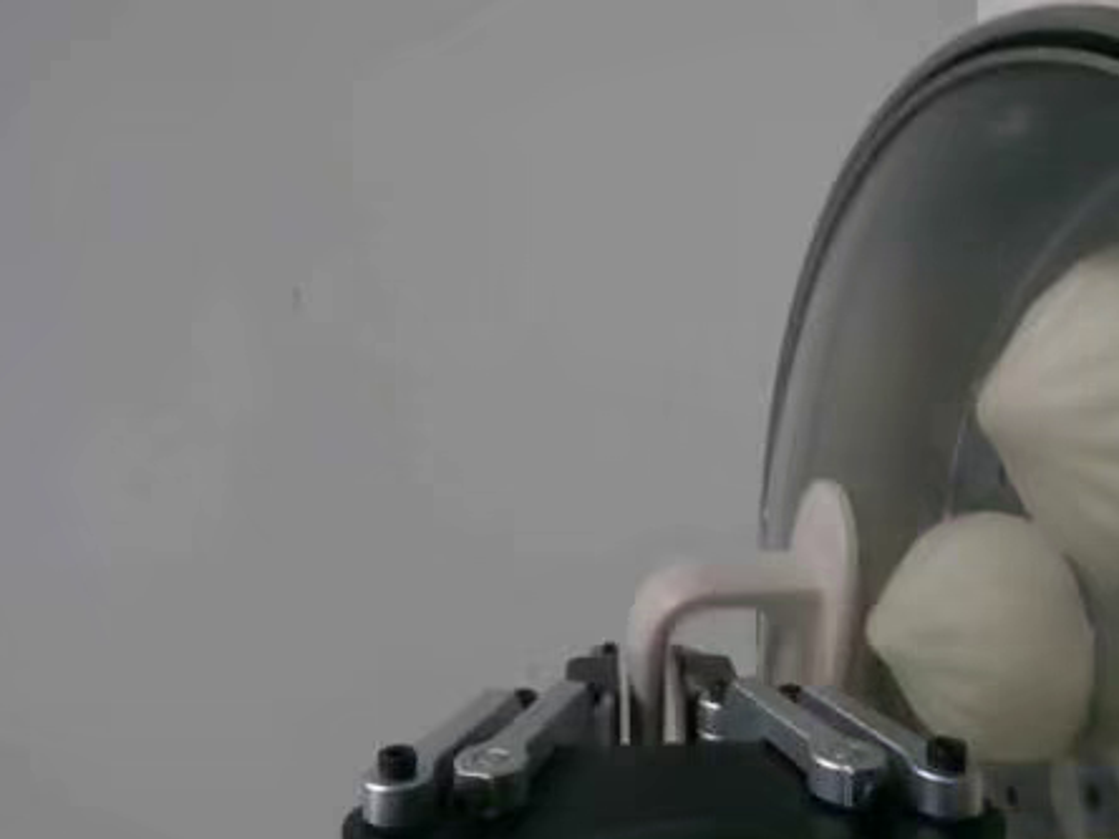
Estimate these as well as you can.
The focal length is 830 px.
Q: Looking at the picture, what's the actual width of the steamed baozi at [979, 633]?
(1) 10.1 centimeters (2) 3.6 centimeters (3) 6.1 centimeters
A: 3
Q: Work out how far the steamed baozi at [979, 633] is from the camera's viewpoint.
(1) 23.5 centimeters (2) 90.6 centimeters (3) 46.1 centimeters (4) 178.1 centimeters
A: 1
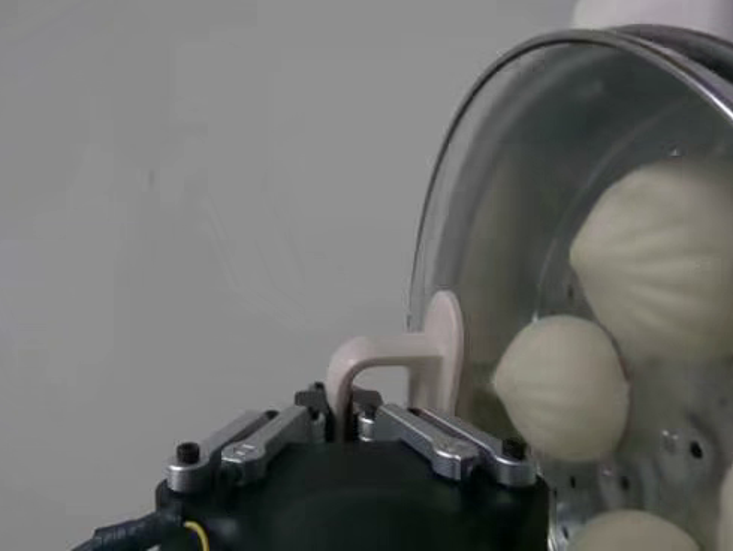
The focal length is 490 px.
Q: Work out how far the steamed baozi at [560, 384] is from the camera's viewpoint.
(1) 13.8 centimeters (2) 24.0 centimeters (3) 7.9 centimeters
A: 2
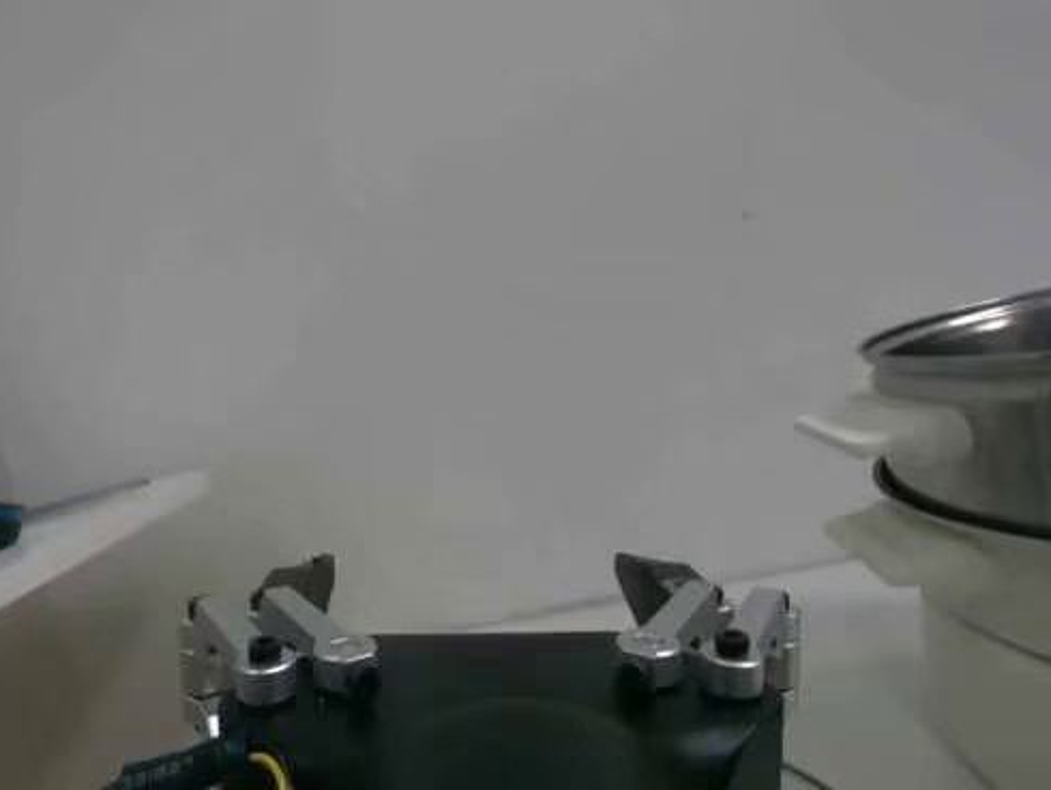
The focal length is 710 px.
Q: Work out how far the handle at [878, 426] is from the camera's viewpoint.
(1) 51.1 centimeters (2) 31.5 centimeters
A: 2
